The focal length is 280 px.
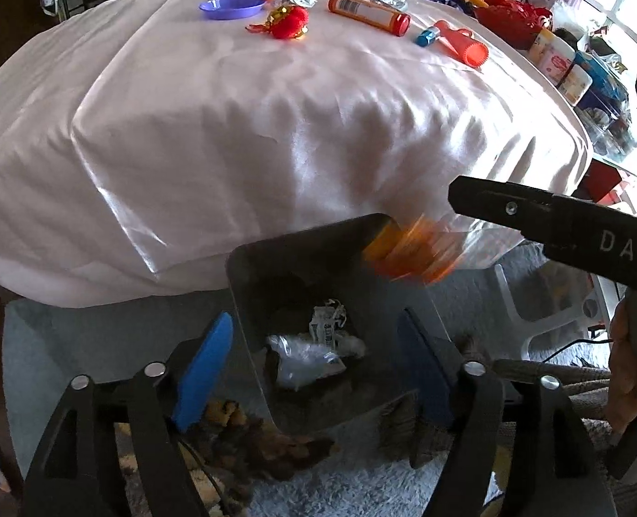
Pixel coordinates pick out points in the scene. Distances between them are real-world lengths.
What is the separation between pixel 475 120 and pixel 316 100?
13.5cm

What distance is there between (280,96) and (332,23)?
168 millimetres

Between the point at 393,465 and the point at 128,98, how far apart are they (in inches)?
23.86

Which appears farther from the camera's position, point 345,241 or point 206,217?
point 345,241

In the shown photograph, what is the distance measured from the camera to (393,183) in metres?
0.250

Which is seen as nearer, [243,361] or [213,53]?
[213,53]

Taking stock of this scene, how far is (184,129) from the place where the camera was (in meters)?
0.154

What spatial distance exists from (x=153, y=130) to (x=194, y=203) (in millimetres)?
79

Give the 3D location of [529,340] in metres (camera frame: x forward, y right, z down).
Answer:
(0.502, 0.490, 0.200)

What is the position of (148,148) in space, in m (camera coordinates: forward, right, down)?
(0.158, -0.118, -0.074)

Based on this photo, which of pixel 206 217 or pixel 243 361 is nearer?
pixel 206 217

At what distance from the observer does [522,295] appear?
568mm

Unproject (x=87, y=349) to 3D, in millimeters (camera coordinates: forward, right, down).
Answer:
(372, -427, 179)

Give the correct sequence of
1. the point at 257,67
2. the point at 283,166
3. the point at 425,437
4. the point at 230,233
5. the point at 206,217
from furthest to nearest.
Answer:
the point at 425,437, the point at 230,233, the point at 206,217, the point at 283,166, the point at 257,67

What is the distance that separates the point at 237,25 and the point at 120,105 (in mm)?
150

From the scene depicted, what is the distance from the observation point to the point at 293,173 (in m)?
0.210

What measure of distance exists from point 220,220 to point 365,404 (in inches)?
8.64

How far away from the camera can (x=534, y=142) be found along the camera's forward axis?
0.214m

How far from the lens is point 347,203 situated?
272mm

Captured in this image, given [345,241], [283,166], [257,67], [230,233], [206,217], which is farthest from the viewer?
[345,241]

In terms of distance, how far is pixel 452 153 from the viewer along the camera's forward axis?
0.698 ft

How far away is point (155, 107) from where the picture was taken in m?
0.138

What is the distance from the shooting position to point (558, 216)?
6.5cm
